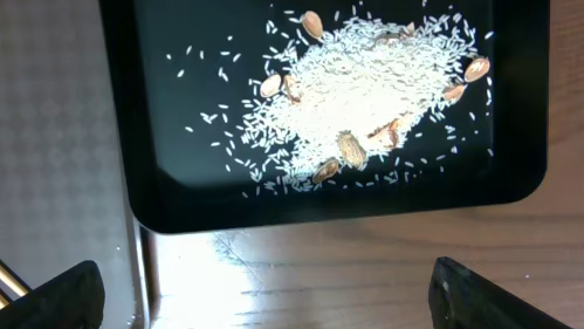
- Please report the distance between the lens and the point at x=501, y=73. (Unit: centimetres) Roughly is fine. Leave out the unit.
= 28
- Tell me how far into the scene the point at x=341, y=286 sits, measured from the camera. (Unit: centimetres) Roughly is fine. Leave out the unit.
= 31
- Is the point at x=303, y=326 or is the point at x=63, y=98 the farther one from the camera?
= point at x=303, y=326
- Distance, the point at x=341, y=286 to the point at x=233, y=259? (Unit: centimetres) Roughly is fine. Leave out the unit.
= 9
